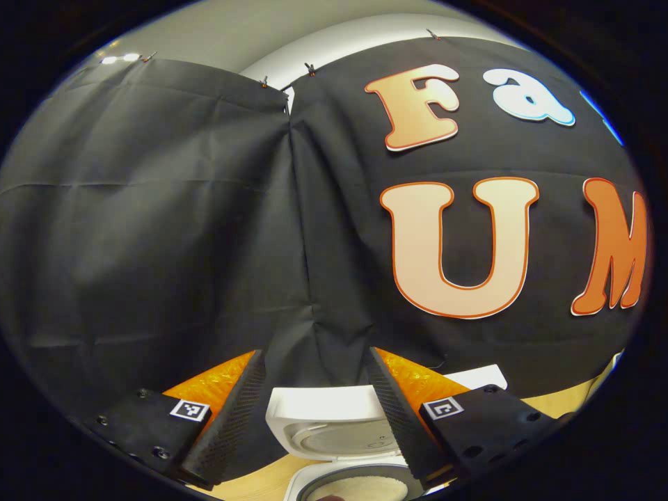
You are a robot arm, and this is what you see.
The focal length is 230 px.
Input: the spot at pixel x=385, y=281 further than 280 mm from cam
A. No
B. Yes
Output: B
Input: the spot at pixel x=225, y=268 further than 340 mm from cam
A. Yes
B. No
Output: A
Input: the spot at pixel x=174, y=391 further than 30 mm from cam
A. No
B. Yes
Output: B
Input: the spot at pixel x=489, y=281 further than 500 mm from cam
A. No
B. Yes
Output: A
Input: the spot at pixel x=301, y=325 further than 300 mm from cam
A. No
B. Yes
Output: B
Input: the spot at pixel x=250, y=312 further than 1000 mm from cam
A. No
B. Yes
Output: A
